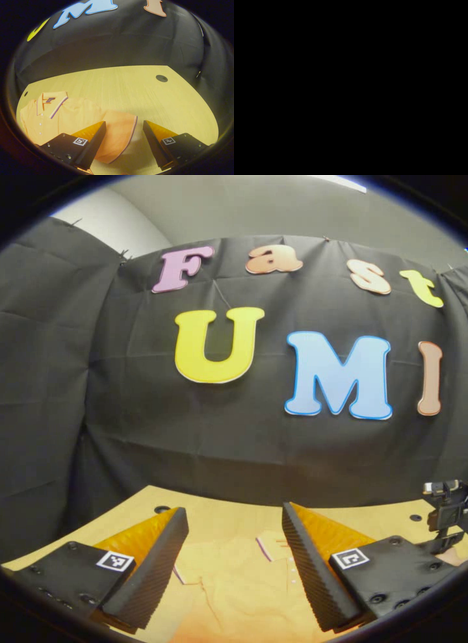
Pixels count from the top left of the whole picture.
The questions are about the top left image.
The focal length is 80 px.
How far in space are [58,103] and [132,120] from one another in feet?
0.753

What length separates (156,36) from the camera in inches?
10.50

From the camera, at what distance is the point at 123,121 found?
15.4 cm

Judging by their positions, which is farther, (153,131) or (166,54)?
(166,54)

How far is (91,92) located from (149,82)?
0.206 metres

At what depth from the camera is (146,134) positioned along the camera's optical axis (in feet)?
0.334

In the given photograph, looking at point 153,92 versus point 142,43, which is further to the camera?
point 142,43

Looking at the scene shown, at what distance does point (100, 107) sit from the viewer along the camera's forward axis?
194 millimetres

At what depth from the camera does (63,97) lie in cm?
21.6

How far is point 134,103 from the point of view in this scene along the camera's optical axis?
0.650ft

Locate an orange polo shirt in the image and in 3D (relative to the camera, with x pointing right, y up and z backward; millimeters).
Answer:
(70, 116), at (-123, -84, -163)

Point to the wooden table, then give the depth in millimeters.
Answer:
(139, 92), 229 millimeters

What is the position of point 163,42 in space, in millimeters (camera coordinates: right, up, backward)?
(233, 275, -284)

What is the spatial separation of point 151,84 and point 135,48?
212 millimetres

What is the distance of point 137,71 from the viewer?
33.2 centimetres

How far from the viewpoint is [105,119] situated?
164 mm

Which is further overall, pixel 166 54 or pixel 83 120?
pixel 166 54

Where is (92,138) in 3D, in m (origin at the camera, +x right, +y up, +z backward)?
(-0.035, -0.076, -0.079)

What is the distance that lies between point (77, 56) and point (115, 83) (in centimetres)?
25.0
